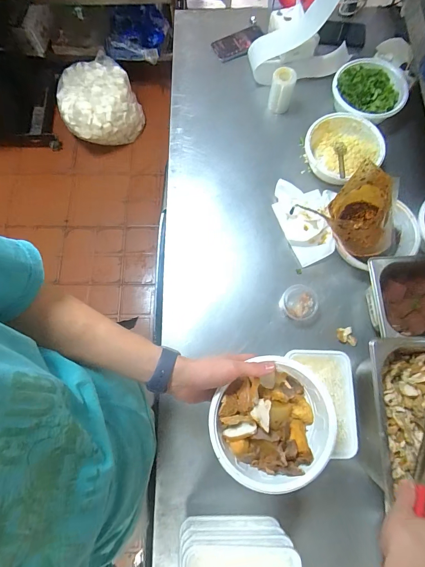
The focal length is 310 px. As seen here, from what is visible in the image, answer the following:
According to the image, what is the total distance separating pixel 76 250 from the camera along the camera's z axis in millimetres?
1576

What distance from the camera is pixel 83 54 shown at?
1.737 meters

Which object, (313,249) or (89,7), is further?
(89,7)

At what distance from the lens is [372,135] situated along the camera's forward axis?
2.317ft

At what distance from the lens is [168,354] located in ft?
1.383

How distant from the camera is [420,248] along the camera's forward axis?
640 mm

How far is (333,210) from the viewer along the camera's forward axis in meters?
0.584

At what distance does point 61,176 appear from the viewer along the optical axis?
5.617 feet

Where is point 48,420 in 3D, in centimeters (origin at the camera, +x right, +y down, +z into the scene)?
(-13.6, 11.4, 26.3)

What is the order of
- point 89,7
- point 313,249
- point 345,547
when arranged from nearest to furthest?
point 345,547
point 313,249
point 89,7

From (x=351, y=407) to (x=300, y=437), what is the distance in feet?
0.439

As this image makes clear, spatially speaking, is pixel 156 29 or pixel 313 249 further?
pixel 156 29

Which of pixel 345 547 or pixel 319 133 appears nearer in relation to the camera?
pixel 345 547

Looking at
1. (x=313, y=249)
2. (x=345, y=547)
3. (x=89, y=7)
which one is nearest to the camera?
(x=345, y=547)

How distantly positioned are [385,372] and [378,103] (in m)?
0.614

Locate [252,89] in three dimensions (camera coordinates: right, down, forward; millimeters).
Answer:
(104, -498, 797)

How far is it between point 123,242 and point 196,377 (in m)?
1.258

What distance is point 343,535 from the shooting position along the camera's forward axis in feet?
1.654

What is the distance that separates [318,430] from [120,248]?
4.291 ft

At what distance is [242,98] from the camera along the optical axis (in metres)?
0.795

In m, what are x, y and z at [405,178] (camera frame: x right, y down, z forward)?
(0.523, -0.284, 0.838)

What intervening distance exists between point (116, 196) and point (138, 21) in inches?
34.01

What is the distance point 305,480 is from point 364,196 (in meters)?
0.519
